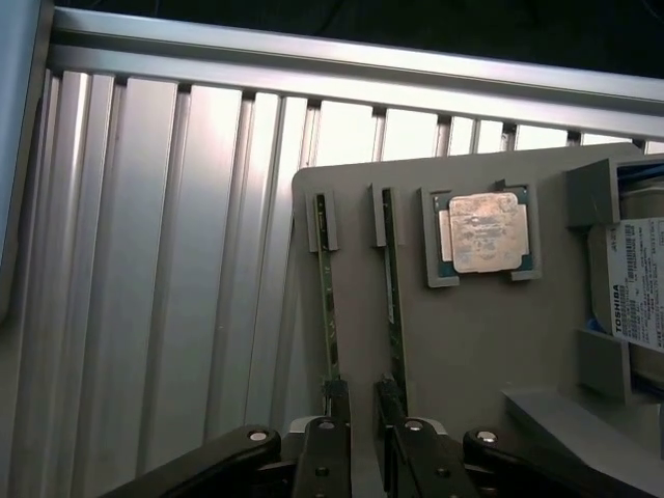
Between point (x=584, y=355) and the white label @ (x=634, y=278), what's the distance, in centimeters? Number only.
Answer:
5.9
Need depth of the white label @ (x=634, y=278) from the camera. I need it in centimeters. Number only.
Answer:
19.7
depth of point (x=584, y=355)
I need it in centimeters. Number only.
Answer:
23.4
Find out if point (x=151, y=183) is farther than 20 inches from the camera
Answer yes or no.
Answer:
no
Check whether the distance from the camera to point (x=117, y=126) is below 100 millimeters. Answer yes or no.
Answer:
no
